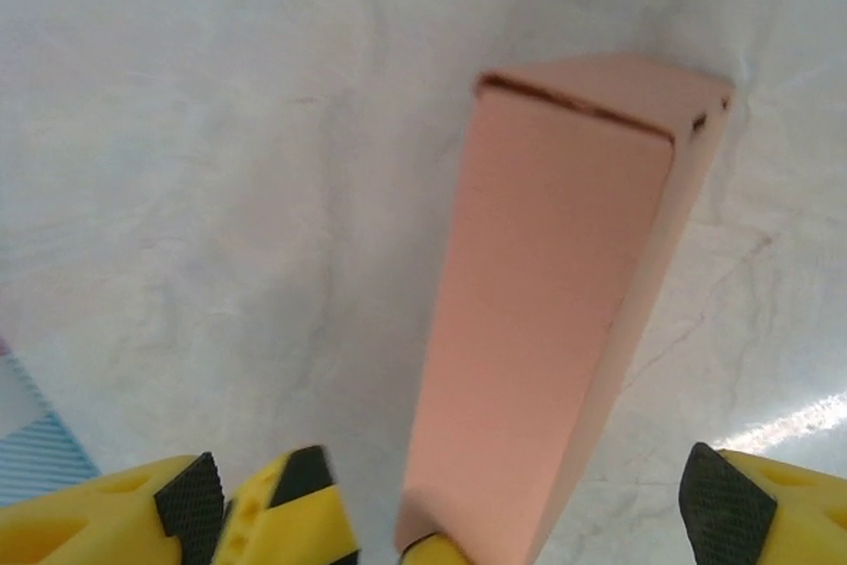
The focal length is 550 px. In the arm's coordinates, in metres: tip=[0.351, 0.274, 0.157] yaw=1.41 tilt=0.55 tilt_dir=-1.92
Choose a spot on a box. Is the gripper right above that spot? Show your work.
Box: at (592, 151)
Spot straight below the gripper: (541, 374)
Offset right in the picture ≈ 0.008 m
Offset up in the picture ≈ 0.050 m
Picture right, in the arm's axes = (cos(yaw), sin(yaw)) = (cos(1.41), sin(1.41)) = (0.160, 0.987)
Picture up, in the arm's axes = (-sin(yaw), cos(yaw)) = (-0.987, 0.160)
Move = offset right × picture right + offset up × picture up = 0.008 × (0.160, 0.987) + 0.050 × (-0.987, 0.160) = (-0.048, 0.016) m
Goal = tip + move = (0.351, 0.274) + (-0.048, 0.016) = (0.303, 0.290) m
Distance to move = √((-0.048)² + 0.016²) = 0.051 m
Lined up (within 0.02 m)? 0.051 ≥ 0.02, so no
